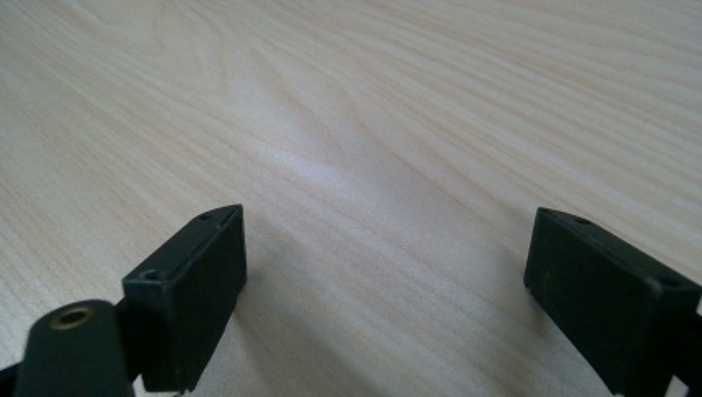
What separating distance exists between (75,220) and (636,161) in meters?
0.18

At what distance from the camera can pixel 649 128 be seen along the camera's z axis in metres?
0.13

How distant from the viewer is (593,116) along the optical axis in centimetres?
13.2

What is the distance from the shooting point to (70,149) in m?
0.12

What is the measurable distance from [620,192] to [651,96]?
50 mm

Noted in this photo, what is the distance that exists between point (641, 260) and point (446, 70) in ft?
0.34

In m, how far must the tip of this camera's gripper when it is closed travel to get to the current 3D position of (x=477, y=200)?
0.03

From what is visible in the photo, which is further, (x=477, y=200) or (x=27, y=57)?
(x=27, y=57)

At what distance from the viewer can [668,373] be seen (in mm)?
62

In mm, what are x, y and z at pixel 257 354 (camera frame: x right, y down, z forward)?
(-24, 41, 93)

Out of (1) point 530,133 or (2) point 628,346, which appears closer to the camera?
(2) point 628,346

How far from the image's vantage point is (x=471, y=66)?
145 mm

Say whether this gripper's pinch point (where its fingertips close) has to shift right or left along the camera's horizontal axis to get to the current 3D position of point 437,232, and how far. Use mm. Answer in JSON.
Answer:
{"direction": "right", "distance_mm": 18}

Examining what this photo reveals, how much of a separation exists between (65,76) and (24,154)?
0.125 feet

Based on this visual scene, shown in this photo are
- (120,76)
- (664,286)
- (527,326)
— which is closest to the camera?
(664,286)

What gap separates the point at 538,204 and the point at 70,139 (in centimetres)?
16.2

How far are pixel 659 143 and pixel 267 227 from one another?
138 mm

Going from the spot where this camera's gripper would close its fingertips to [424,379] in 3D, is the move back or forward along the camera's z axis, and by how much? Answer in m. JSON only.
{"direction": "back", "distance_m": 0.022}

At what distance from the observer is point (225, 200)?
11.5 centimetres

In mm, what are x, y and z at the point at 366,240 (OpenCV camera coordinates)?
(5, 13, 109)

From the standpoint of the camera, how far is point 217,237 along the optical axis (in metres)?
0.07

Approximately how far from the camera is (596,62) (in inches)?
5.76

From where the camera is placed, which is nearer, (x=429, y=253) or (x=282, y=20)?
(x=429, y=253)

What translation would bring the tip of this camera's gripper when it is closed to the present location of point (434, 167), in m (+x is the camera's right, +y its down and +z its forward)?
(0.020, -0.017, 0.009)

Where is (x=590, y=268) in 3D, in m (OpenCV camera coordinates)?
(0.047, 0.014, 0.070)

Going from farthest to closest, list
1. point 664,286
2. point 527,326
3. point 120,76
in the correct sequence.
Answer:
point 120,76 > point 527,326 > point 664,286

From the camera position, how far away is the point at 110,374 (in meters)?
0.04
